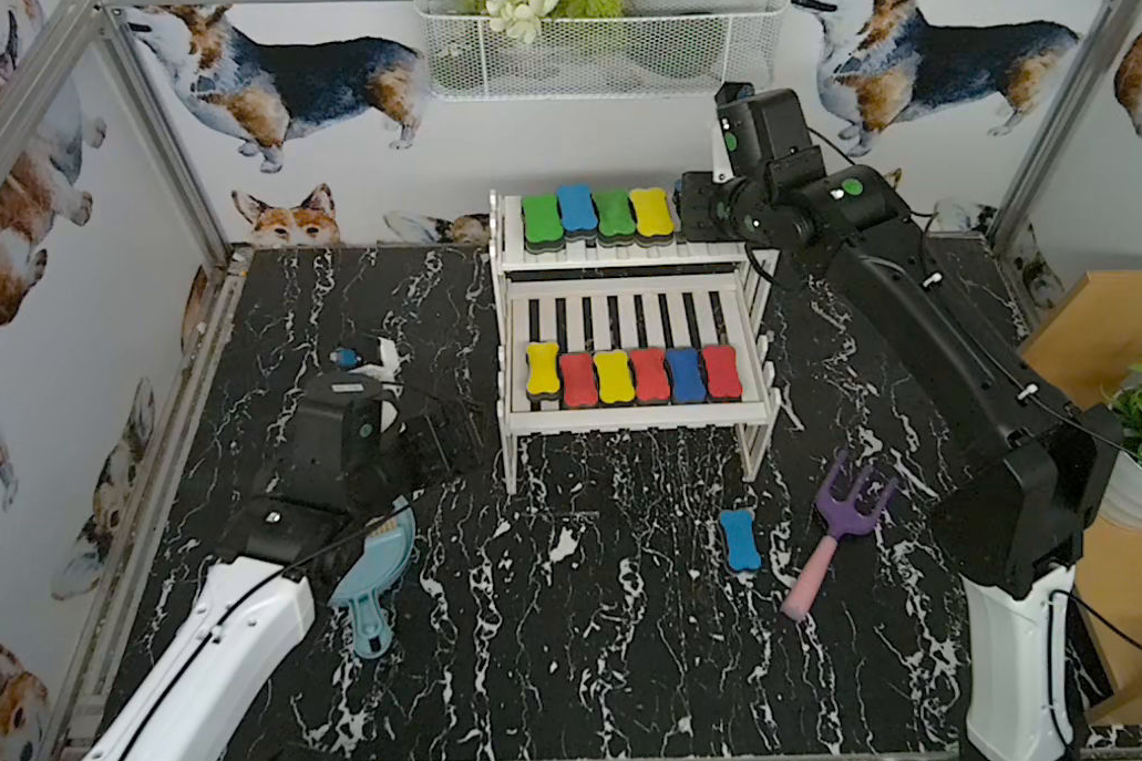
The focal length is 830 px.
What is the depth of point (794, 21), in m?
1.007
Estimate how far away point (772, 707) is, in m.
0.825
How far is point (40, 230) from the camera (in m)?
0.854
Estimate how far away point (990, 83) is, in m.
1.089
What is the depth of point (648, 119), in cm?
111.7
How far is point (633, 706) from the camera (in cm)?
82.8
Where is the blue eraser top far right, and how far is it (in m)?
(742, 553), 0.918 m
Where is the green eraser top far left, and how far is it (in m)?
(541, 223), 0.869 m
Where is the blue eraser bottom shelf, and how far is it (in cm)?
(687, 384), 89.6 cm
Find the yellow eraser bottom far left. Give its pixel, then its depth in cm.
(542, 357), 93.2 cm
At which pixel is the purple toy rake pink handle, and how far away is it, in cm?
(857, 511), 95.9 cm
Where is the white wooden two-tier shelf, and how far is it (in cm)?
(606, 322), 97.8 cm
